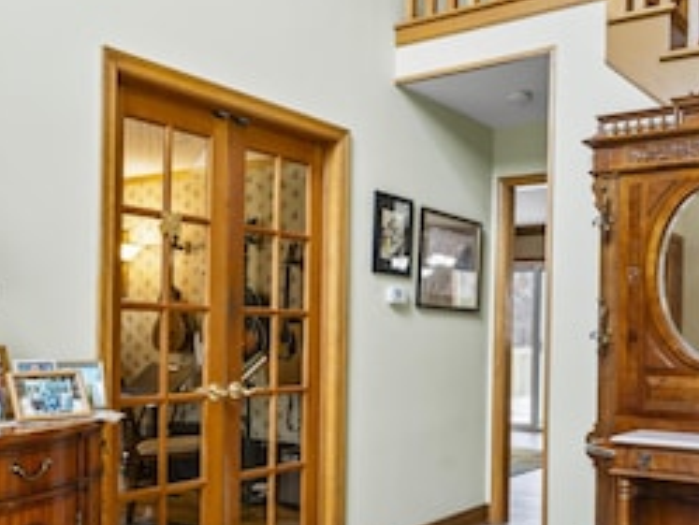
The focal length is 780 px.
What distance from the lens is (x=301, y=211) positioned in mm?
3680

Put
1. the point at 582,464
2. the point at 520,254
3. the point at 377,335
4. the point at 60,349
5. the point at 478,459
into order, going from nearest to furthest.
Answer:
the point at 60,349 → the point at 582,464 → the point at 377,335 → the point at 478,459 → the point at 520,254

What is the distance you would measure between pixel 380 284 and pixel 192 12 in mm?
1505

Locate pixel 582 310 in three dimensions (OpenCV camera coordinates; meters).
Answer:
(1.04, 0.22, 3.34)

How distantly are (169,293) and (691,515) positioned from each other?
2.16 m

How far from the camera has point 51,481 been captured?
2.09m

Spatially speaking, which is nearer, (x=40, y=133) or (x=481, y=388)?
(x=40, y=133)

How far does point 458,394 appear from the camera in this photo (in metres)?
4.43

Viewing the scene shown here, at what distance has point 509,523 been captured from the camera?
181 inches

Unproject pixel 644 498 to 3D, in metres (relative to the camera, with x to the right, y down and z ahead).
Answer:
(1.15, 0.92, 2.85)

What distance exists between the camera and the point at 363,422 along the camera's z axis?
3792 mm

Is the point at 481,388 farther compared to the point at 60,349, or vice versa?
the point at 481,388

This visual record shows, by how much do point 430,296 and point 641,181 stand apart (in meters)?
1.45

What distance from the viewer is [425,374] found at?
4.19 m

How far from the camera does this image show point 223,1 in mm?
3262

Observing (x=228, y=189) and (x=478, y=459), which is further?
(x=478, y=459)

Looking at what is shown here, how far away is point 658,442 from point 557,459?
681 millimetres

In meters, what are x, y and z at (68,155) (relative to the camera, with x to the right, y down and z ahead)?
(-0.90, -0.34, 2.74)

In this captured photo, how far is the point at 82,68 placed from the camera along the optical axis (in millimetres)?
2786

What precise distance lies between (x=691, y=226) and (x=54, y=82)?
2.36m

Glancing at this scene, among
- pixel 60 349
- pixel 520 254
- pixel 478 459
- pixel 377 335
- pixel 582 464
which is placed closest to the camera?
pixel 60 349

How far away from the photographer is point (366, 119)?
12.8ft

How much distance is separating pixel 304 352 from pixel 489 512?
1.86 metres
